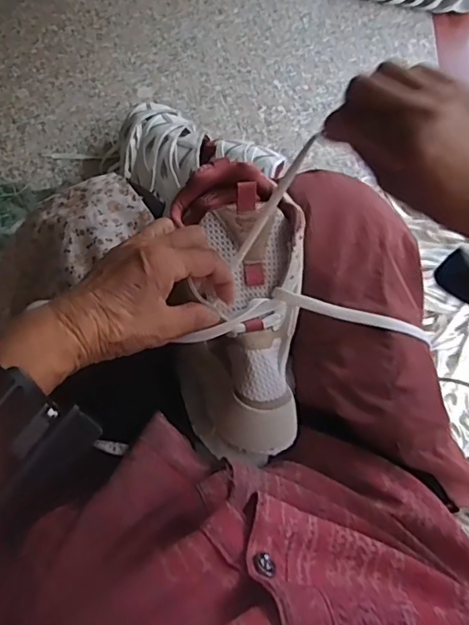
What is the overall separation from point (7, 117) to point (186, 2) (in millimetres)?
507

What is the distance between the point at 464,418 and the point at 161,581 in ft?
2.09

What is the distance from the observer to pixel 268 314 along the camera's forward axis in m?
0.42

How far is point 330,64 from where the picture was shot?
106.3 cm

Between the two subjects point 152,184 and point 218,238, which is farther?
point 152,184

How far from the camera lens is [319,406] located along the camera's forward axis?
0.44m

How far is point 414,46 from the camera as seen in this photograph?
110.8cm

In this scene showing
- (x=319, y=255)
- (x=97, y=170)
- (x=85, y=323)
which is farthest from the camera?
(x=97, y=170)

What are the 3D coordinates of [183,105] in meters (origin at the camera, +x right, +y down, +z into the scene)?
(-0.102, -0.422, 0.971)

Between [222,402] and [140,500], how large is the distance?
0.10 metres

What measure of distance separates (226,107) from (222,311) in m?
0.72

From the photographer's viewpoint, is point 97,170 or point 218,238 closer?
point 218,238

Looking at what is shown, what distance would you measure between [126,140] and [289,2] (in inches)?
23.85

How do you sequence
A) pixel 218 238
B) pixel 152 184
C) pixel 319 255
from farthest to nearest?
pixel 152 184 → pixel 319 255 → pixel 218 238

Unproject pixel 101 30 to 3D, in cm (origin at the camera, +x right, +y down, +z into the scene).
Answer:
(-29.2, -62.4, 99.7)

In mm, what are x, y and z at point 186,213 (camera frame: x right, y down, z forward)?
(-43, -88, 438)

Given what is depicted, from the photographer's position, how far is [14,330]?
0.30m

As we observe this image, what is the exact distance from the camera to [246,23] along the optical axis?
106.5cm

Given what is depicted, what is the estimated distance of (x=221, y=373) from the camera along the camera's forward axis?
429 millimetres

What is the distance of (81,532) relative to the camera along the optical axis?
0.36 meters

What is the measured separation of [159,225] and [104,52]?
0.81m

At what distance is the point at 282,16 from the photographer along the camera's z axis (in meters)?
1.08
